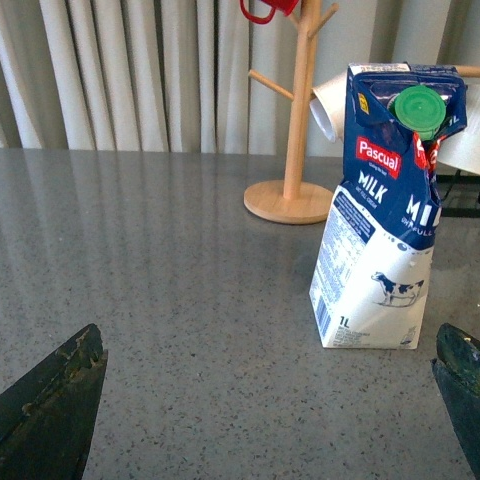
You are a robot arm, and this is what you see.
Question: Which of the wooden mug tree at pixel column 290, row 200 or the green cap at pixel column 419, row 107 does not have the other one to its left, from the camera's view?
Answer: the wooden mug tree

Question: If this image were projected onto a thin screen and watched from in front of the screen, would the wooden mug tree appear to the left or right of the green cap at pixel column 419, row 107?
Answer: left

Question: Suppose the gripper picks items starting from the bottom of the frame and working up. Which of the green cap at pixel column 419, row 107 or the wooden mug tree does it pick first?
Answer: the wooden mug tree

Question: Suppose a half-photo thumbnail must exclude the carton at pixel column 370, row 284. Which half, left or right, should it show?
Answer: left

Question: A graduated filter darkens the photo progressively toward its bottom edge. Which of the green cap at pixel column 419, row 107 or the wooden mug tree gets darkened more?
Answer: the wooden mug tree

